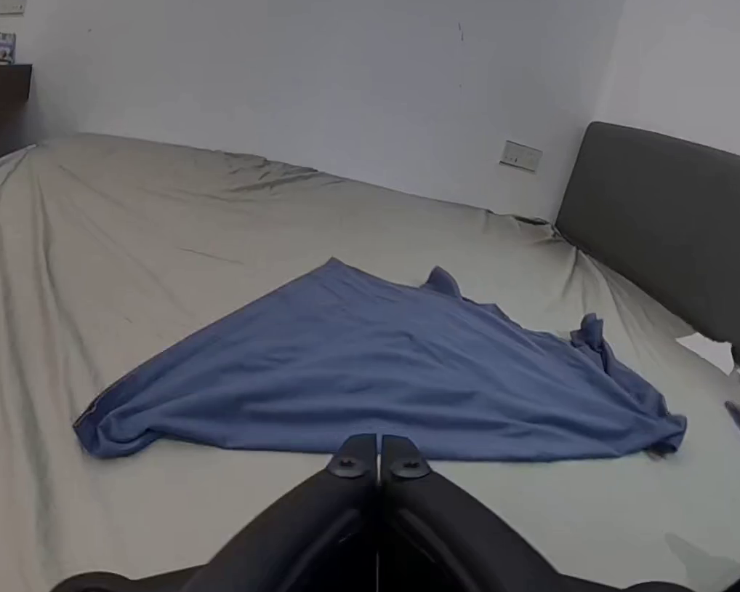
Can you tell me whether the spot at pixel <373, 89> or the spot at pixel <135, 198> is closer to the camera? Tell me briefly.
Should be the spot at pixel <135, 198>.
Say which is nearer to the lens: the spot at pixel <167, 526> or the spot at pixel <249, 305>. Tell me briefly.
The spot at pixel <167, 526>, I think.
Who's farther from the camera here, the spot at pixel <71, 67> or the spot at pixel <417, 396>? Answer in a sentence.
The spot at pixel <71, 67> is further.
